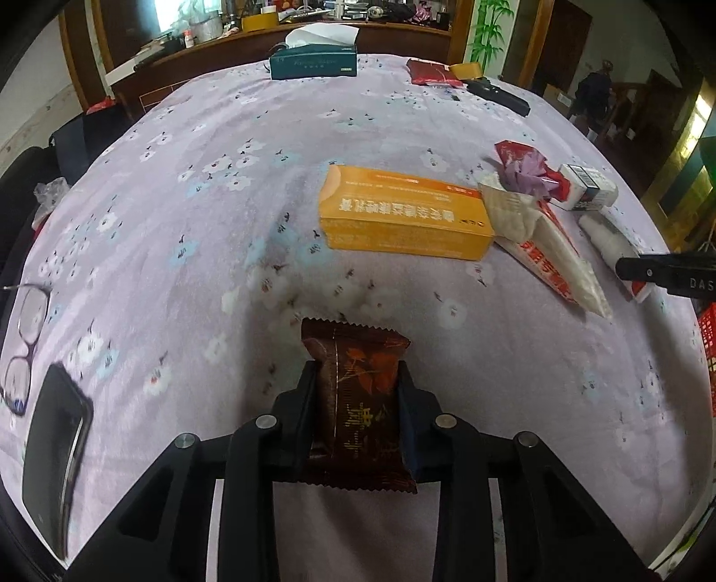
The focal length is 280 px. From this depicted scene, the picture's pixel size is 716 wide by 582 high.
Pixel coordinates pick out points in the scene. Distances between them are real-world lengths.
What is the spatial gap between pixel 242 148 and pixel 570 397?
33.1 cm

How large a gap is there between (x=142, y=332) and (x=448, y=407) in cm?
18.1

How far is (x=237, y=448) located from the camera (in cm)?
6.2

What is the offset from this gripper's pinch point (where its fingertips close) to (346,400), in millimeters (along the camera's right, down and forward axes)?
(-3, 1, -38)

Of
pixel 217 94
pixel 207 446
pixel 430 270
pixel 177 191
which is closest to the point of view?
pixel 207 446

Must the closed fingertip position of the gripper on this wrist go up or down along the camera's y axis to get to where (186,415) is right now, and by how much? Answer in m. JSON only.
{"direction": "down", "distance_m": 0.026}

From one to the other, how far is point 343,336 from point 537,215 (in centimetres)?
12.8

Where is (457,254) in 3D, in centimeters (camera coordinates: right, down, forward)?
(6.2, -2.6, 15.9)

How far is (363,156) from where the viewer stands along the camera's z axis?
0.214 m

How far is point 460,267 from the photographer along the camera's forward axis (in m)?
0.161

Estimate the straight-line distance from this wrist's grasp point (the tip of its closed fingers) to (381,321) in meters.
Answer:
0.029

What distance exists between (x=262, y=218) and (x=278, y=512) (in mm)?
175

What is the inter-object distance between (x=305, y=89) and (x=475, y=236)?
1.123 feet

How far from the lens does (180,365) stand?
125 mm

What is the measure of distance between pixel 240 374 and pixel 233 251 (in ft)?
0.259

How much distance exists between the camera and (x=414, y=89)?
0.323m

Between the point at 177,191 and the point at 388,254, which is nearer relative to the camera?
the point at 388,254

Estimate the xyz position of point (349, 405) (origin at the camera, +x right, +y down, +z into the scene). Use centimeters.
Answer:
(-0.2, 3.8, 9.2)

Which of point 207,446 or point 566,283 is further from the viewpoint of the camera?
point 566,283

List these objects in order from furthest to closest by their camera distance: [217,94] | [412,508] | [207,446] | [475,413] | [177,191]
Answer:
1. [217,94]
2. [177,191]
3. [475,413]
4. [412,508]
5. [207,446]

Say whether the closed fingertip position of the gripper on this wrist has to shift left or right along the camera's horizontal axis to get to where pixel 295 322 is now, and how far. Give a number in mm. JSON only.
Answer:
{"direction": "left", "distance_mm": 32}

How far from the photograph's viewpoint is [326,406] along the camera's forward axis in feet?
0.302

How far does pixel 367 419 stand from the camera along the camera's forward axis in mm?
90

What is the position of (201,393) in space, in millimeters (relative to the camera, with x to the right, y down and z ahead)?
(-80, 49, 119)

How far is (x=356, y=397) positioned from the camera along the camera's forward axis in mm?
94

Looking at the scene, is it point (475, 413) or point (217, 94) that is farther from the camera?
point (217, 94)

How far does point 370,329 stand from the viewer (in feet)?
0.383
